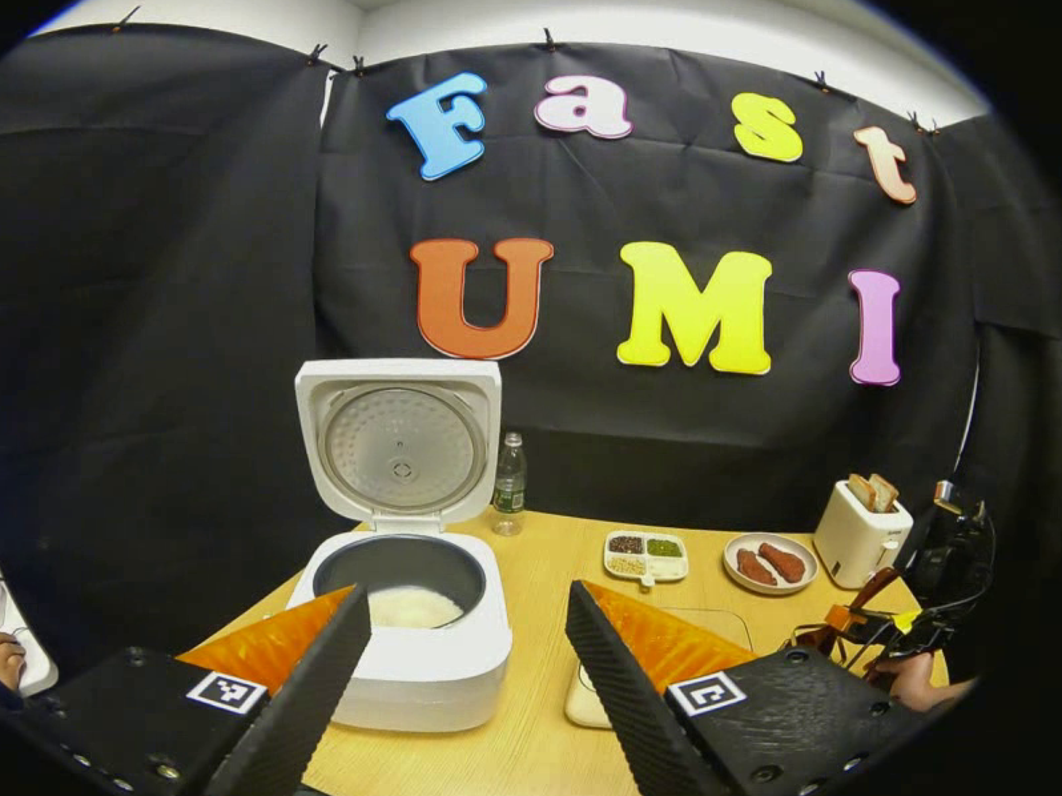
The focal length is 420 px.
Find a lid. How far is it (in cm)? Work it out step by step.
Position in the image: (399, 415)
Edge pixels: (305, 444), (494, 444)
Size in the image = 494 - 305 = 189 px
Physical size: about 21.5 cm
Distance = focal length * physical size / size in the image = 420 * 21.5 / 189 = 47.8 cm
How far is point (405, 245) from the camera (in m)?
0.85
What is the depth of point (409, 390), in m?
0.43
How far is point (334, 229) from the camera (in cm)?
85.8
